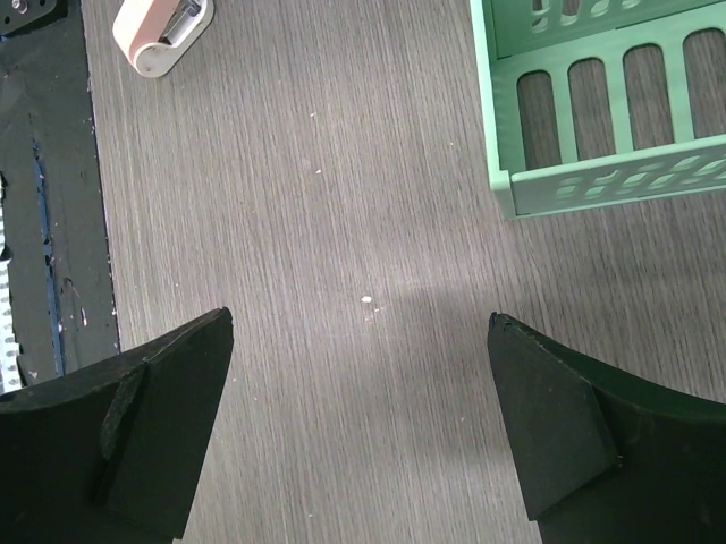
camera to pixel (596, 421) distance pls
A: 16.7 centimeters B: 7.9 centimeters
B
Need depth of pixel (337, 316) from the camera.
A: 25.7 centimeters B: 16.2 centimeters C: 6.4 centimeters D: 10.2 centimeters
A
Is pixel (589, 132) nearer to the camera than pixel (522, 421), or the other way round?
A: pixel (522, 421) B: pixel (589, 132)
A
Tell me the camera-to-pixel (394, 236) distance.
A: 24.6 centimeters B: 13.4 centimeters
A
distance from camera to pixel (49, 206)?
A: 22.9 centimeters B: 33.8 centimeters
B
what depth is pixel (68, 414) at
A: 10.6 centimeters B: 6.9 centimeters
B
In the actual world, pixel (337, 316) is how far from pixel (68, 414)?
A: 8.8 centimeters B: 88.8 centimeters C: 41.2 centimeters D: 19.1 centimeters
D
